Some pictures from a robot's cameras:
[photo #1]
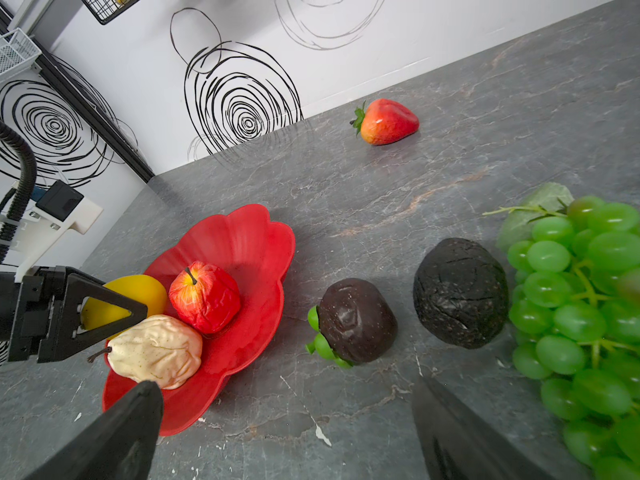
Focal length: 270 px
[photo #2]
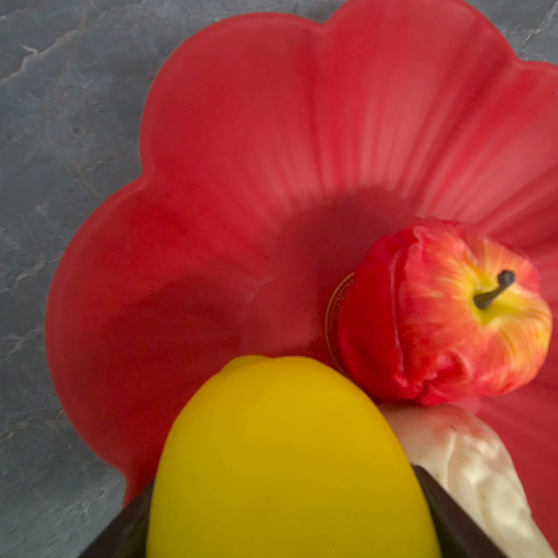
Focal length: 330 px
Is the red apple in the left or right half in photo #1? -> left
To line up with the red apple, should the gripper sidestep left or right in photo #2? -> right
